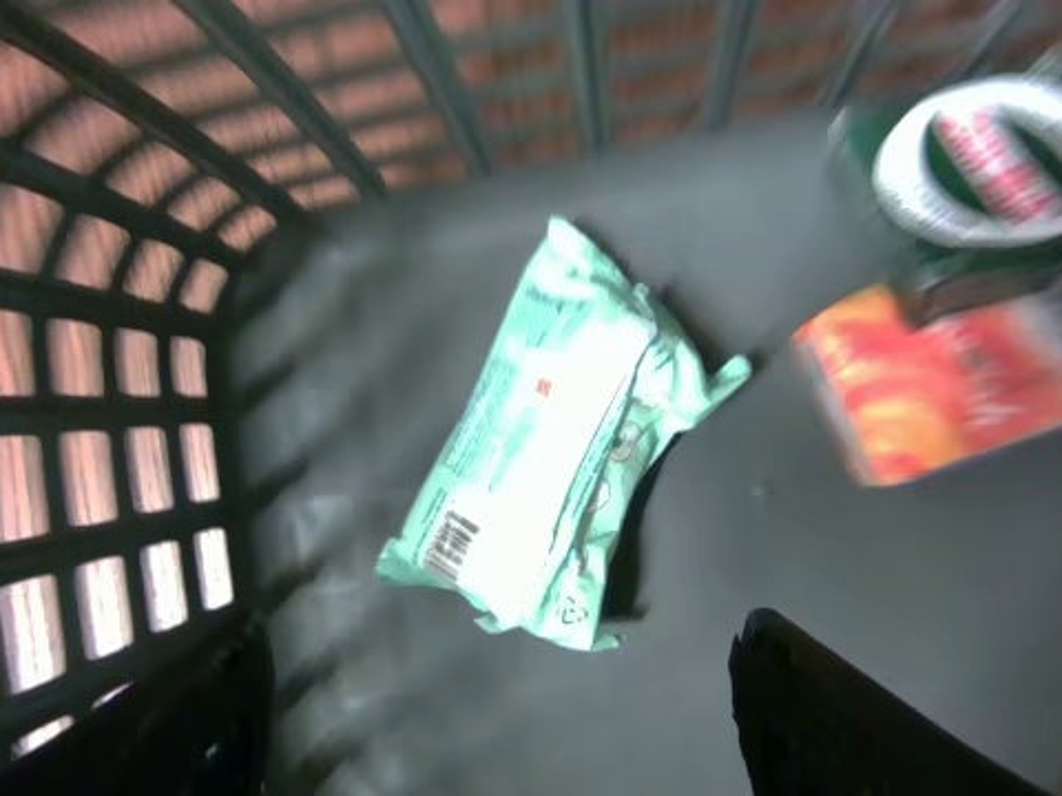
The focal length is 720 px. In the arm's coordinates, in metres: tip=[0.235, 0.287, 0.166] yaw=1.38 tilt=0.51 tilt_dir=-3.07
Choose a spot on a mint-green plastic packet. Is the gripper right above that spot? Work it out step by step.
Mint-green plastic packet: at (545, 432)
Going straight down, the gripper lands at: (550, 529)
Error right in the picture ≈ -0.001 m
Error up in the picture ≈ 0.028 m
Picture right, in the arm's axes = (cos(yaw), sin(yaw)) = (cos(1.38), sin(1.38)) = (0.190, 0.982)
Picture up, in the arm's axes = (-sin(yaw), cos(yaw)) = (-0.982, 0.190)
Move = error right × picture right + error up × picture up = -0.001 × (0.190, 0.982) + 0.028 × (-0.982, 0.190) = (-0.028, 0.004) m
New position = tip + move = (0.235, 0.287) + (-0.028, 0.004) = (0.207, 0.291) m
Length of the move = √((-0.028)² + 0.004²) = 0.028 m
Lined up (within 0.02 m)? 0.028 ≥ 0.02, so no
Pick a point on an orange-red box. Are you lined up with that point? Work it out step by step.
Orange-red box: at (981, 388)
Going straight down, the gripper lands at: (550, 529)
Error right in the picture ≈ 0.117 m
Error up in the picture ≈ 0.041 m
Picture right, in the arm's axes = (cos(yaw), sin(yaw)) = (cos(1.38), sin(1.38)) = (0.190, 0.982)
Picture up, in the arm's axes = (-sin(yaw), cos(yaw)) = (-0.982, 0.190)
Move = error right × picture right + error up × picture up = 0.117 × (0.190, 0.982) + 0.041 × (-0.982, 0.190) = (-0.018, 0.123) m
New position = tip + move = (0.235, 0.287) + (-0.018, 0.123) = (0.217, 0.410) m
Length of the move = √((-0.018)² + 0.123²) = 0.124 m
Lined up (within 0.02 m)? 0.124 ≥ 0.02, so no
